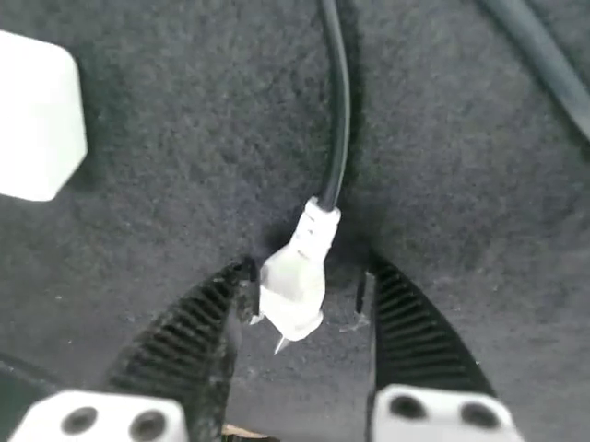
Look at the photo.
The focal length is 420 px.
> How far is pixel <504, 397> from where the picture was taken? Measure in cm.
17 cm
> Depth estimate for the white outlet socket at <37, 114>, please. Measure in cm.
9 cm
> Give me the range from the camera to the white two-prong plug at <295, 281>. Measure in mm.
119 mm
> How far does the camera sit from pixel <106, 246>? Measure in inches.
5 in
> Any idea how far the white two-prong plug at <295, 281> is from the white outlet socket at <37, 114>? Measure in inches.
3 in
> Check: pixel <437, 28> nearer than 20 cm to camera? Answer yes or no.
Yes
